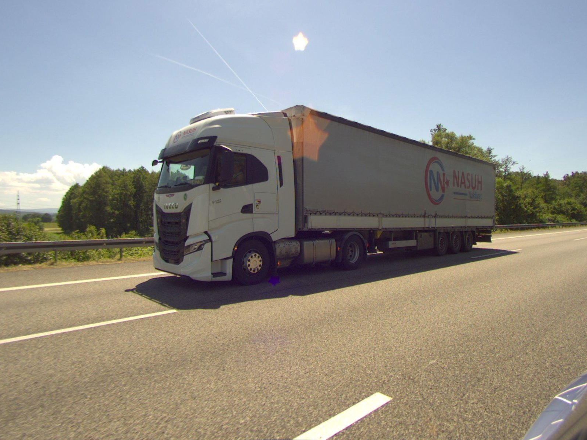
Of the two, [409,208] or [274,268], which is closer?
[274,268]

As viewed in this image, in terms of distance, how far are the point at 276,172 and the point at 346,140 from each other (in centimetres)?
278

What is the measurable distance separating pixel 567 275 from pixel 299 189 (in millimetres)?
7136

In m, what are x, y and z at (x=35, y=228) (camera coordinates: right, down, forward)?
(-9.83, 0.31, 13.36)

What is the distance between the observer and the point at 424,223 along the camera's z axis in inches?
525

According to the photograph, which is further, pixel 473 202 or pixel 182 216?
pixel 473 202

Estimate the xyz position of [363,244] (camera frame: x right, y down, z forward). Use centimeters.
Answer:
(207, 70, 1098)

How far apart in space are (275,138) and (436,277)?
5.03m

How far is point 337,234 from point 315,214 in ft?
5.72

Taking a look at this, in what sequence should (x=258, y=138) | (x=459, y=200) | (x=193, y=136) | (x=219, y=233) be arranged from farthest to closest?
(x=459, y=200) > (x=193, y=136) > (x=258, y=138) > (x=219, y=233)

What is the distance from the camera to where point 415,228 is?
43.8 ft

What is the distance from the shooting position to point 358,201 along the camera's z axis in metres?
10.6

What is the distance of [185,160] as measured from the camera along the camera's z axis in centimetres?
915

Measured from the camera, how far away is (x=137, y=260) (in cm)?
1185

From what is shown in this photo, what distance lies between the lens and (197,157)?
28.7ft

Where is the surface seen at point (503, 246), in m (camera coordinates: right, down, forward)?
(10.16, 1.23, 18.22)

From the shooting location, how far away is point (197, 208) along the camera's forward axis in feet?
26.6

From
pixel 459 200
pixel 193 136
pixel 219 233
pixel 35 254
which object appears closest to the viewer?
pixel 219 233

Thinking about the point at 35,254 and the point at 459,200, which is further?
the point at 459,200

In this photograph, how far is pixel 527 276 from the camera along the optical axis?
9.34 m

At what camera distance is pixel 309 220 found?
9315 mm

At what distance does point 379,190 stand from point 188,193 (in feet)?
19.3

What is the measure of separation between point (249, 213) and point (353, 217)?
3.62 metres
